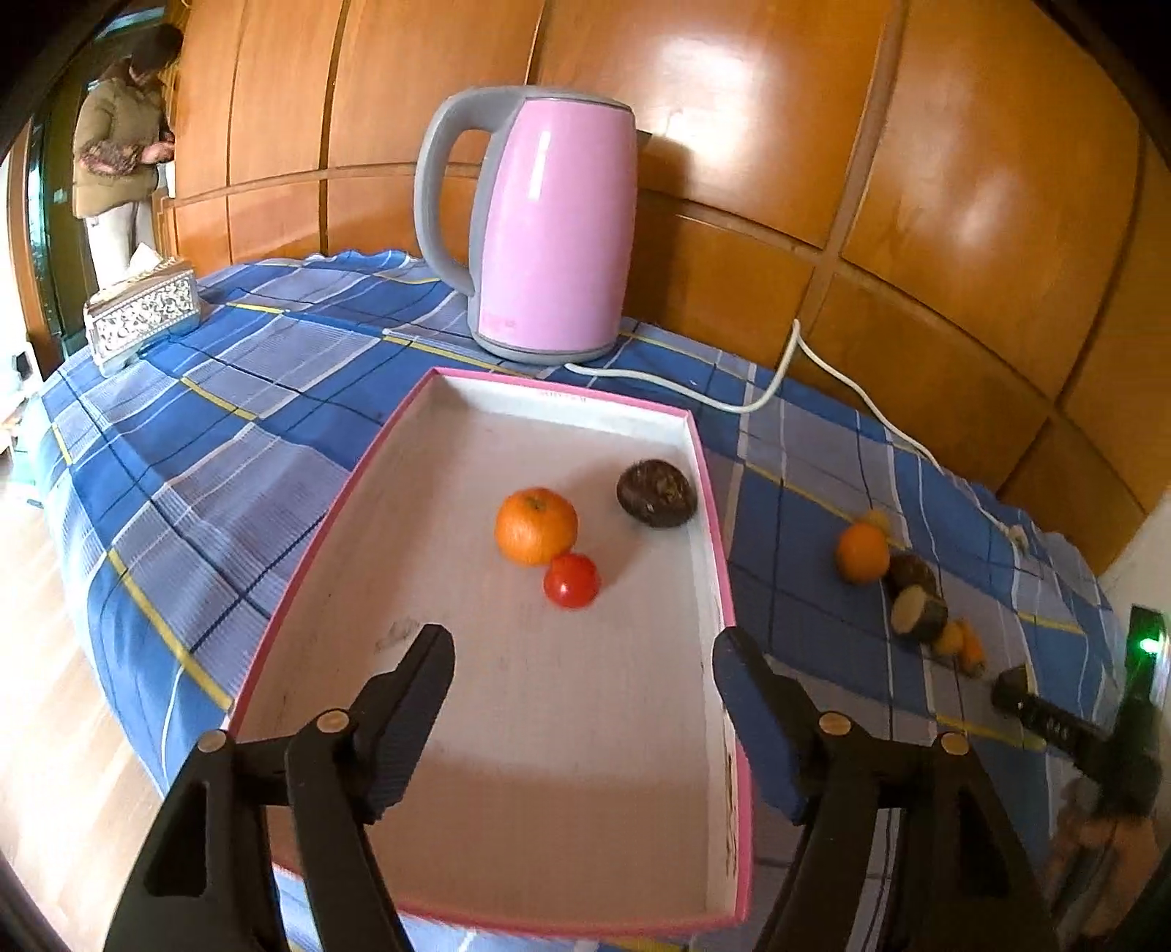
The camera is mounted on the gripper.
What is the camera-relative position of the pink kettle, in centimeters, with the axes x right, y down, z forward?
(-2.5, -21.3, 30.9)
